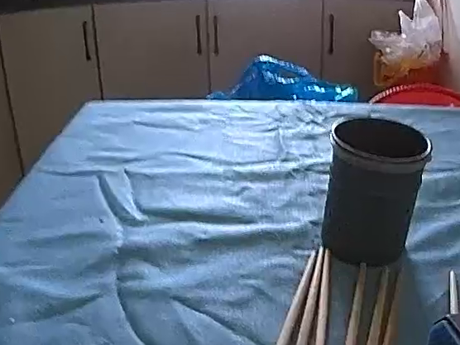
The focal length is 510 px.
After a pan to centre the dark round utensil holder at x=380, y=225 that goes twice as far as needed, on which side of centre does the dark round utensil holder at x=380, y=225 end up, left or right?
(A) left (B) right
(A)
With pixel columns counted from the left edge, is the dark round utensil holder at x=380, y=225's column minus the centre column positive or negative?
(A) negative (B) positive
(B)
If the left and right halves of the photo were swapped, would the part of the wrinkled blue-green cloth at x=136, y=274 end up in the left half?
(A) yes (B) no
(B)
